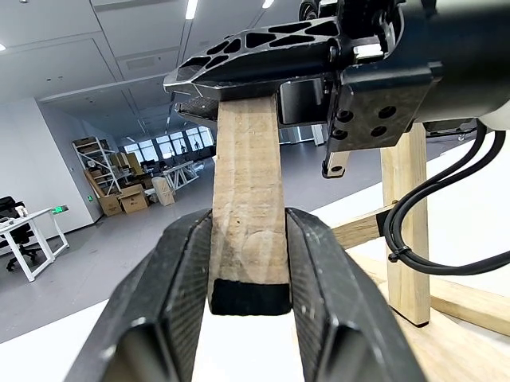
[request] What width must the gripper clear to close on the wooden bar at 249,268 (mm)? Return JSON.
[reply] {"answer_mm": 26}
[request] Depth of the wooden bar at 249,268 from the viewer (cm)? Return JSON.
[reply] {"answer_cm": 8.2}
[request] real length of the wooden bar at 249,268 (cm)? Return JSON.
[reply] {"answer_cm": 8.8}
